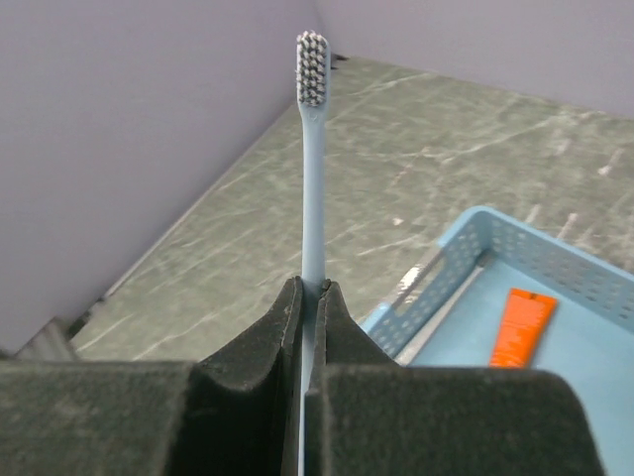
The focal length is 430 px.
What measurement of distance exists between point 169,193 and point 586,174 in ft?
2.11

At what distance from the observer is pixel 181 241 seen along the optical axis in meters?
0.71

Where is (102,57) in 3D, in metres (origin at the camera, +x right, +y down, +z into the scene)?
(-0.302, -0.255, 0.609)

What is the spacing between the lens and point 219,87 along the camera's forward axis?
749 mm

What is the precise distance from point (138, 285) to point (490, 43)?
25.42 inches

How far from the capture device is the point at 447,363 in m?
0.45

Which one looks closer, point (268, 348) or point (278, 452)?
point (278, 452)

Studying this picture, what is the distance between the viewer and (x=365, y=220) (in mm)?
594

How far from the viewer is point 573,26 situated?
1.623ft

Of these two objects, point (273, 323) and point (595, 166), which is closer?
point (273, 323)

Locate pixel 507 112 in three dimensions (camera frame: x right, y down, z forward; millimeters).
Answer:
(274, -180, 606)

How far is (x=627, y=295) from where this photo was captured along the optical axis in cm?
36.1

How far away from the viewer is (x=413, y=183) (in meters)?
0.60

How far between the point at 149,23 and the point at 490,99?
517 millimetres

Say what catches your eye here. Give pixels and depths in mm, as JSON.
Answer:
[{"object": "toothbrush", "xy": [312, 169], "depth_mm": 142}]

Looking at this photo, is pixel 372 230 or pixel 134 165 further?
pixel 134 165

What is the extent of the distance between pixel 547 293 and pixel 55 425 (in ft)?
1.61

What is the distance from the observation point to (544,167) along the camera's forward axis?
0.53 metres
